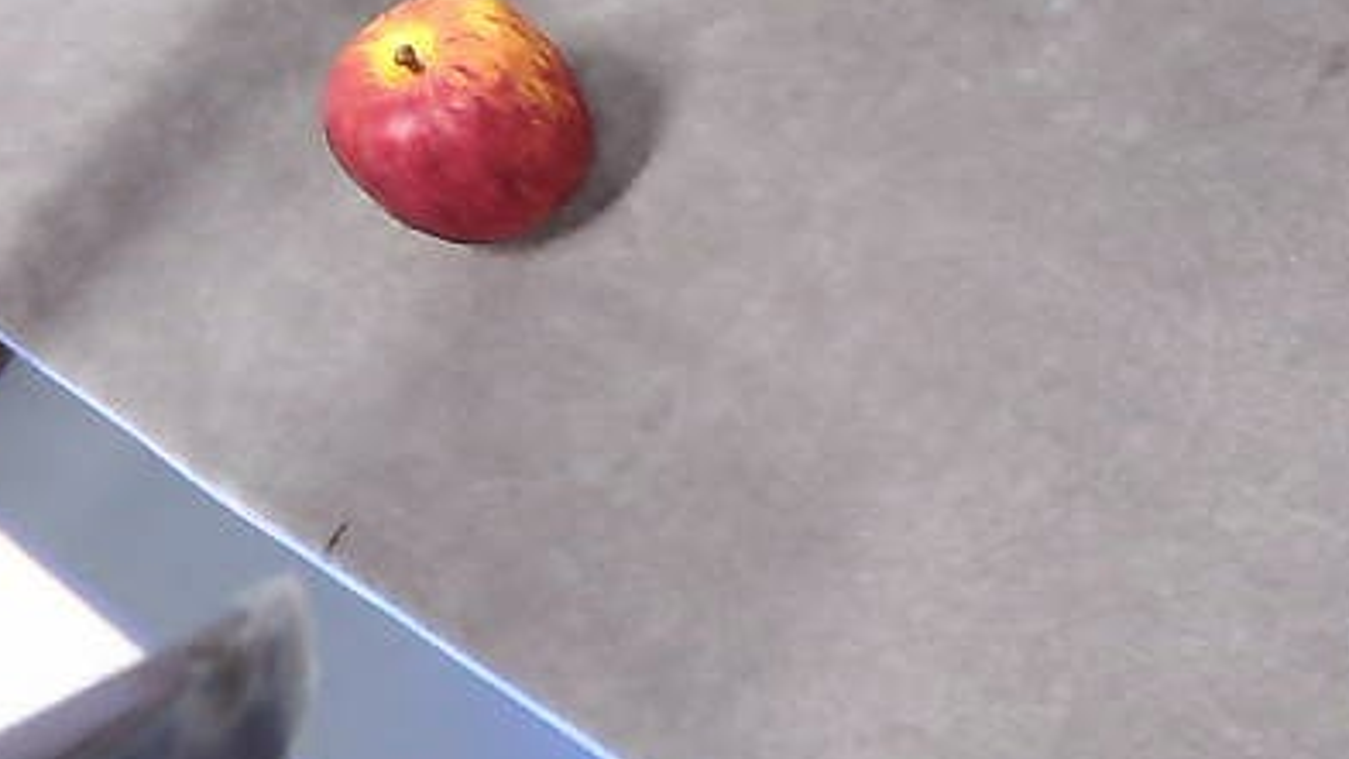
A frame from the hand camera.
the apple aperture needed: 3.0 inches
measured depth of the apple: 17.3 inches
